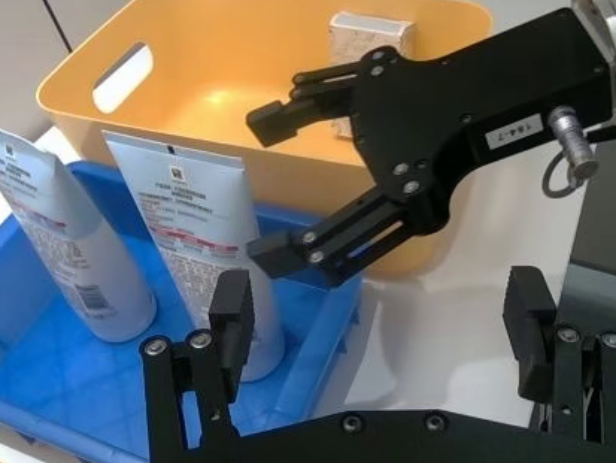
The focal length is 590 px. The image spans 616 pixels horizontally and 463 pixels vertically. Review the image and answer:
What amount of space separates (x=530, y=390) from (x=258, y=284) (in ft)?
0.642

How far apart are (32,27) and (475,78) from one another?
515mm

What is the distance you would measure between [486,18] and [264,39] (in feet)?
0.637

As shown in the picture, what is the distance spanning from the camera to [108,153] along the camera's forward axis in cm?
43.0

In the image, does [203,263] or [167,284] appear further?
[167,284]

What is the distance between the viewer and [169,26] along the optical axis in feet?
1.671

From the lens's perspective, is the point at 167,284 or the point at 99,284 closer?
the point at 99,284

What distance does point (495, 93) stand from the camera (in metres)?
0.202

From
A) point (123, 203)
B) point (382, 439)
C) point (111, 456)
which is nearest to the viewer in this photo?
point (382, 439)

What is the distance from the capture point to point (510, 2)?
0.679 meters

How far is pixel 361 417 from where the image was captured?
127 mm

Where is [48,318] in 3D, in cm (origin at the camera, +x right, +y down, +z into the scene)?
(-19.0, 6.4, 44.9)

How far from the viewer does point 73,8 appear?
24.56 inches

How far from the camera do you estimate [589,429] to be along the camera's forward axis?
5.38 inches

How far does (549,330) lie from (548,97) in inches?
3.35

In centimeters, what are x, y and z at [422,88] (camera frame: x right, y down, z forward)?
(4.3, -5.3, 21.7)

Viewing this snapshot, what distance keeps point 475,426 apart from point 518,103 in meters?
0.118

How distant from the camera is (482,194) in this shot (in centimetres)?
48.1

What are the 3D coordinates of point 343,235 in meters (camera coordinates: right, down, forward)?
(0.013, 0.001, 0.207)

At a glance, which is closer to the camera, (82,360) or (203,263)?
(203,263)

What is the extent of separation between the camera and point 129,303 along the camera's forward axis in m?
0.403

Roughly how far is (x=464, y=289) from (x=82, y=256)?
25.7cm

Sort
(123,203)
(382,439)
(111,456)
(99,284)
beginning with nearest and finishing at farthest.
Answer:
(382,439) → (111,456) → (99,284) → (123,203)
